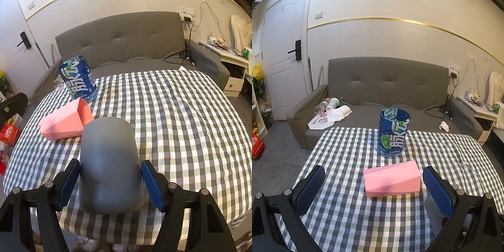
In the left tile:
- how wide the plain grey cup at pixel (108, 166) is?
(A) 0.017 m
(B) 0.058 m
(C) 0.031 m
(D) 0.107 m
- B
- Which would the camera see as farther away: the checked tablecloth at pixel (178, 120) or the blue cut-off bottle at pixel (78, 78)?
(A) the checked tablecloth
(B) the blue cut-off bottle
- B
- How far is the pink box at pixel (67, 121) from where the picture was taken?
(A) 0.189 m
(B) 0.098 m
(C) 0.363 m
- A
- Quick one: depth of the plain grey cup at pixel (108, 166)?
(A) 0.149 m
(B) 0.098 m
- B
